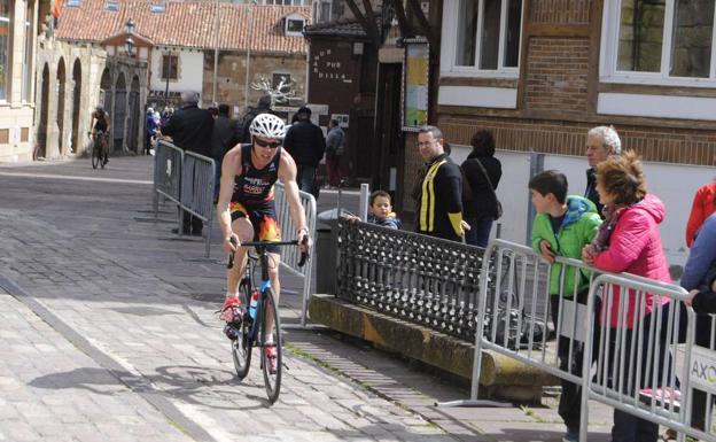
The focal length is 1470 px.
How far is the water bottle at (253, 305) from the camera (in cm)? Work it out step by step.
Edges: (255, 289), (252, 321)
Real span ≈ 19.9 cm
Apparent span = √((255 - 252)² + (321 - 289)²) = 32 px
Depth = focal length × real span / apparent span = 1470 × 19.9 / 32 = 914.2 cm
